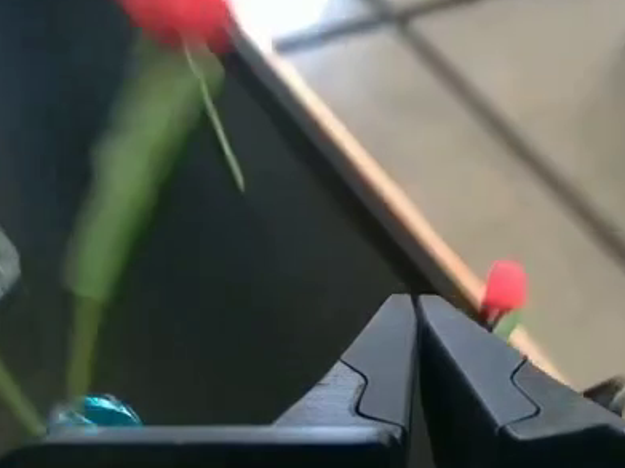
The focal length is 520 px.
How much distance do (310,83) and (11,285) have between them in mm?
1475

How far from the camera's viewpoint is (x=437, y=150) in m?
1.67

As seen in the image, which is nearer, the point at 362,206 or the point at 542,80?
the point at 362,206

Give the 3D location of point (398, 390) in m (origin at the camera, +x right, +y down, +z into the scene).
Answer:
(0.011, 0.020, 0.065)

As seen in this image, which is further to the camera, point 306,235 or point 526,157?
point 526,157

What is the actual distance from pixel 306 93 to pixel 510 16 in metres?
1.95

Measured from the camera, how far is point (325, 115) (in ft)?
1.68

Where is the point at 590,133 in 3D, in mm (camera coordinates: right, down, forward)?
(1022, -371, 1801)

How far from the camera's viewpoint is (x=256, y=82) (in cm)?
53.4

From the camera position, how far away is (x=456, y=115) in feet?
5.78

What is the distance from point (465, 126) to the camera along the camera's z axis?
5.706 feet

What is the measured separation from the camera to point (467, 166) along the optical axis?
1.65 metres

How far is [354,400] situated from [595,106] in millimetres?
2170

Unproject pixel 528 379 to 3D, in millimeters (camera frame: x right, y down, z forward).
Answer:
(29, 20, 67)

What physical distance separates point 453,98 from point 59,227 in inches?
63.46

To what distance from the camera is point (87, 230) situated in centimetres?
43.1

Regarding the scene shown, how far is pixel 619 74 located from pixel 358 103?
45.50 inches

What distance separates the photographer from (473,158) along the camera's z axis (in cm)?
166.9

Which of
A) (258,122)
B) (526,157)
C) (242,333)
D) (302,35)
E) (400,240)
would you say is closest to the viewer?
(242,333)

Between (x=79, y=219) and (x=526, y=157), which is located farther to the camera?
(x=526, y=157)

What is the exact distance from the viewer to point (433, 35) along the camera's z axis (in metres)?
1.97

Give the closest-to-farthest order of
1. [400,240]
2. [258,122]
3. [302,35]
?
[400,240]
[258,122]
[302,35]

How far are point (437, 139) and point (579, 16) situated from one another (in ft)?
3.67
